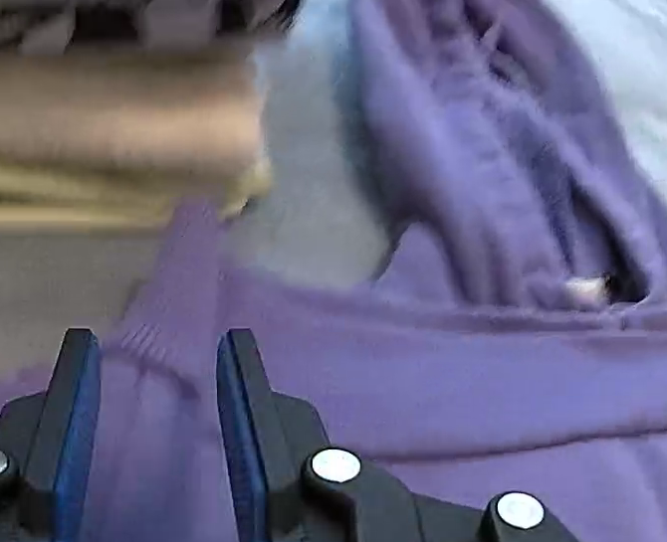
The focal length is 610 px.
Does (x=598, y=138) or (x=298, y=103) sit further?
(x=598, y=138)

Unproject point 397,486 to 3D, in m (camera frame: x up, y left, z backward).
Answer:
(-0.029, -0.010, -0.080)

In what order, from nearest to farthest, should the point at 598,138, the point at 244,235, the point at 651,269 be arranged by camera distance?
the point at 244,235
the point at 651,269
the point at 598,138

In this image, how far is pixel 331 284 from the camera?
0.747 feet

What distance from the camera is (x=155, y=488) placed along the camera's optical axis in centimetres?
14.4

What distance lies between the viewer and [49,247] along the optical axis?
187 mm

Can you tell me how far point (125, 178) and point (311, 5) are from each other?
0.227 m

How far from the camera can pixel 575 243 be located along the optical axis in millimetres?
282

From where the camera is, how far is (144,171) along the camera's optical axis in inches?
7.07

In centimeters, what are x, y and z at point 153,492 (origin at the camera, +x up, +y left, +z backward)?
(-5.7, 4.2, -14.3)

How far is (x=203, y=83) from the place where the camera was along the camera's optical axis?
17.7cm

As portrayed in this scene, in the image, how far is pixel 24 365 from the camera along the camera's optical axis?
16.4 centimetres

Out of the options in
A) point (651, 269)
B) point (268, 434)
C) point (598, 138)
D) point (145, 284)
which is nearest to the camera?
point (268, 434)

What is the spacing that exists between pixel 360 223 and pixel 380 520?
0.191 m

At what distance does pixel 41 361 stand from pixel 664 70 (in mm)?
632

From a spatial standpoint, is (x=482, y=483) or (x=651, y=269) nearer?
(x=482, y=483)

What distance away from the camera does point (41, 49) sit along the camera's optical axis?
13.6 centimetres

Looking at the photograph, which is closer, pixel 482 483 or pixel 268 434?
pixel 268 434

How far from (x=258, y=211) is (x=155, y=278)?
0.237 ft

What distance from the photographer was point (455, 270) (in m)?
0.243

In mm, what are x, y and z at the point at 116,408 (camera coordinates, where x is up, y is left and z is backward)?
(-37, 54, -151)

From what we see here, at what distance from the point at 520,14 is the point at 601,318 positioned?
0.231 m

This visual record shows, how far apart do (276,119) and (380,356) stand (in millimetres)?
132
